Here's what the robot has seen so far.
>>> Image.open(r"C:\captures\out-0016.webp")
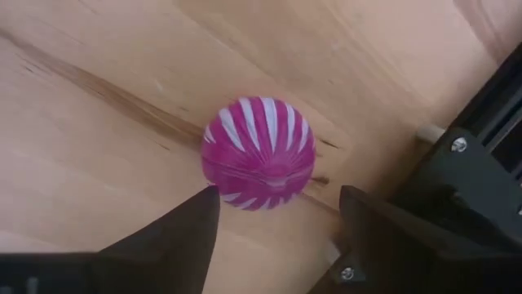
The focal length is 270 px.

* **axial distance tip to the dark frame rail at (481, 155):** 64 mm
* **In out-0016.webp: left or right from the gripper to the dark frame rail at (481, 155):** right
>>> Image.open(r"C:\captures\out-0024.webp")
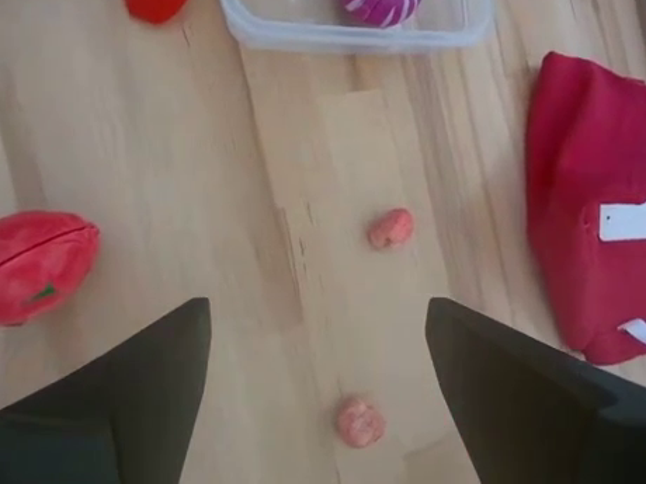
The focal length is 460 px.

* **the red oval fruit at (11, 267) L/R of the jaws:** left
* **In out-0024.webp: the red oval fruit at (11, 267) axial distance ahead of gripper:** 80 mm
